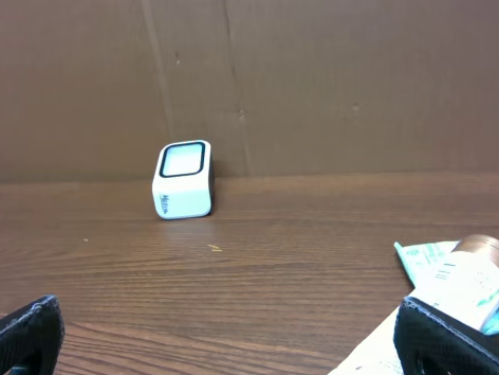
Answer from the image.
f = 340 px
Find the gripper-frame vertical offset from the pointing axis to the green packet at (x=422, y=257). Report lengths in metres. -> down 0.139
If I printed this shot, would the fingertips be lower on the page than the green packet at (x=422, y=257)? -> Yep
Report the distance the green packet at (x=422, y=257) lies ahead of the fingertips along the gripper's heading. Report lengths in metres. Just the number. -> 0.220
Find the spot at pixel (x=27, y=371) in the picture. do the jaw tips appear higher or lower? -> Higher
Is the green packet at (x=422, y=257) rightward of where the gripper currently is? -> Yep
